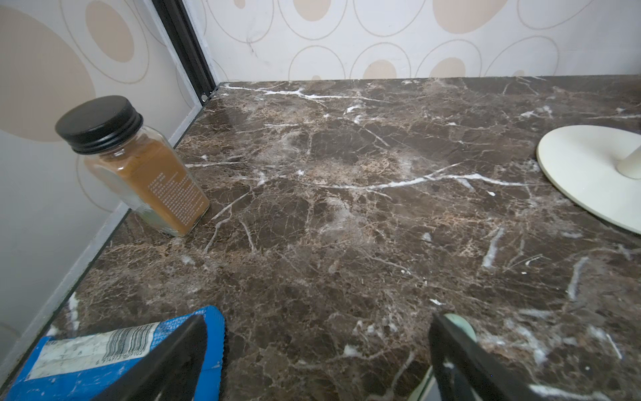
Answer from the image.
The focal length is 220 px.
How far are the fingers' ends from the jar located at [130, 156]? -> The gap is 15.6 centimeters.
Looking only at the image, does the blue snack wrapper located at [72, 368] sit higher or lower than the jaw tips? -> The blue snack wrapper located at [72, 368] is lower in the image.
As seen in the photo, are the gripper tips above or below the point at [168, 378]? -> In the photo, the gripper tips are above the point at [168, 378].
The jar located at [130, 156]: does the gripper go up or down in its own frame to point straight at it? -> Go up.
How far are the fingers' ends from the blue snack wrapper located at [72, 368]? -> The gap is 17.1 centimeters.
